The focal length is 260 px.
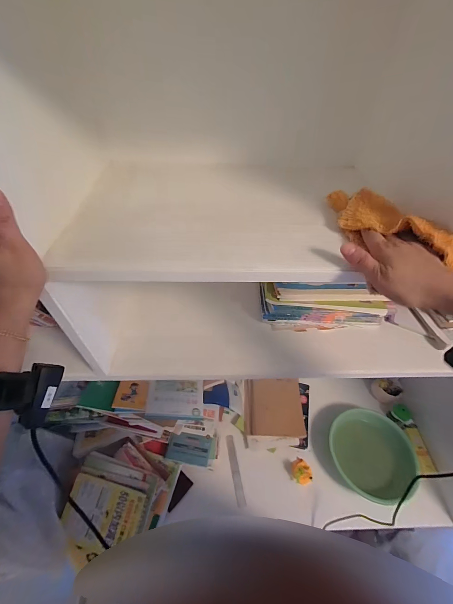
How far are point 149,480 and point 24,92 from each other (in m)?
0.95

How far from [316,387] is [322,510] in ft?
1.33

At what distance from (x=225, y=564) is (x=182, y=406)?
484 mm

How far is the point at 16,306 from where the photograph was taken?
26.4 cm

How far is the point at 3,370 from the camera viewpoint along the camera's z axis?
25.9cm

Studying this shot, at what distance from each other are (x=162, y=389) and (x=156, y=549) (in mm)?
452

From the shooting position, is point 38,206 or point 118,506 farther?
point 118,506

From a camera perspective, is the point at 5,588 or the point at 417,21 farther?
the point at 5,588

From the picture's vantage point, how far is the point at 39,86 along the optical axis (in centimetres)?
27.8

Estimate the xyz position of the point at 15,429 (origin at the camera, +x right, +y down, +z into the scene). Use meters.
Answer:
(-0.635, 0.384, 0.799)

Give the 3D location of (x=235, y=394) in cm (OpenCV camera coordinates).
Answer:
(3.5, 36.9, 105.3)

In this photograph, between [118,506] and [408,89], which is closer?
[408,89]

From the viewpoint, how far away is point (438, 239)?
28.1 cm

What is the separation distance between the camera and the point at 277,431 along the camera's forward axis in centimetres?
98.5

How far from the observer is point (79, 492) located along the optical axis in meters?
0.80

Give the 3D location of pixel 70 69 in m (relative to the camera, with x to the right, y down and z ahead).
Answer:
(-0.175, -0.262, 0.298)

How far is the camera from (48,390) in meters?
0.31

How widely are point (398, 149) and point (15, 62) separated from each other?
1.480ft

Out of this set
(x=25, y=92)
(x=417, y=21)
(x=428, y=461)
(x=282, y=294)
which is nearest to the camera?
(x=25, y=92)

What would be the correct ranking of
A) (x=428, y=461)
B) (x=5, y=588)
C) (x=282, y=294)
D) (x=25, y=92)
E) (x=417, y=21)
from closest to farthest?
(x=25, y=92), (x=417, y=21), (x=282, y=294), (x=5, y=588), (x=428, y=461)

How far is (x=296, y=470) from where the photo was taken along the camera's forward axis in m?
0.90

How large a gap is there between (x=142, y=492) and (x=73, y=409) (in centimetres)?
35.9

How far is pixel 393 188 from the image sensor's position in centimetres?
37.9
